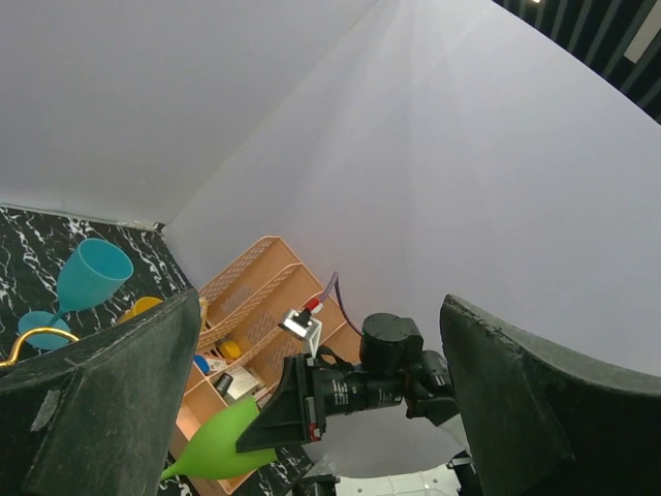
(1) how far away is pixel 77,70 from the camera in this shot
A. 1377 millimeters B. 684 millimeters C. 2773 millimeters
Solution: B. 684 millimeters
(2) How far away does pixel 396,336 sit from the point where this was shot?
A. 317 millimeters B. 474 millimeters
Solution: B. 474 millimeters
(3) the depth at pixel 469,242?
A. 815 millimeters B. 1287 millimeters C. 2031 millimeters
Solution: A. 815 millimeters
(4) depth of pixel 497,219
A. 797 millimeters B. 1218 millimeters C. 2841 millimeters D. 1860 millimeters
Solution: A. 797 millimeters
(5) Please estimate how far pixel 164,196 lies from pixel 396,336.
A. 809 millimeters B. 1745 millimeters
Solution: A. 809 millimeters
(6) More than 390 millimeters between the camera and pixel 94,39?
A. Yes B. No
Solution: A. Yes
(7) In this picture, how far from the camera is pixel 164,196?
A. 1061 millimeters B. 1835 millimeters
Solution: A. 1061 millimeters
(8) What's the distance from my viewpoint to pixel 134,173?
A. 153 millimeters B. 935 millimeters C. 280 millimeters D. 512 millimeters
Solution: B. 935 millimeters
